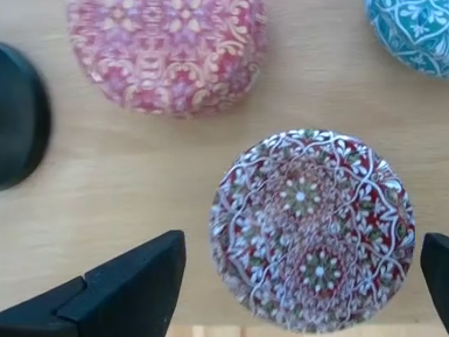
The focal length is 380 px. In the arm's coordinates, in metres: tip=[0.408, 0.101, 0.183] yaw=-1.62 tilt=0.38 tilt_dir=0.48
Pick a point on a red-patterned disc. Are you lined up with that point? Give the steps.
Red-patterned disc: at (311, 224)
Going straight down, the gripper lands at: (303, 245)
Offset right in the picture ≈ 0.003 m
Offset up in the picture ≈ 0.006 m
Picture right, in the arm's axes = (cos(yaw), sin(yaw)) = (cos(-1.62), sin(-1.62)) = (-0.049, -0.999)
Picture up, in the arm's axes = (-sin(yaw), cos(yaw)) = (0.999, -0.049)
Move = offset right × picture right + offset up × picture up = 0.003 × (-0.049, -0.999) + 0.006 × (0.999, -0.049) = (0.006, -0.003) m
Goal = tip + move = (0.408, 0.101) + (0.006, -0.003) = (0.414, 0.098) m
Distance to move = √(0.006² + (-0.003)²) = 0.007 m
Lined up (within 0.02 m)? 0.007 < 0.02, so yes
